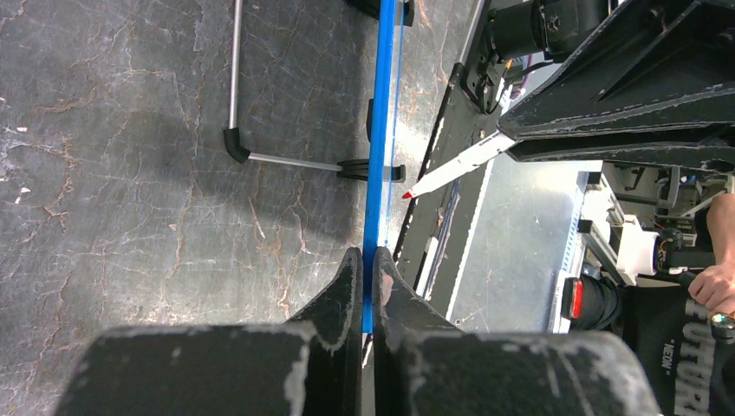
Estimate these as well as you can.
The distance from the camera to the marker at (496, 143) is 0.170 m.
In the left-right direction, the marker is displaced from the claw by 0.058 m to the right.
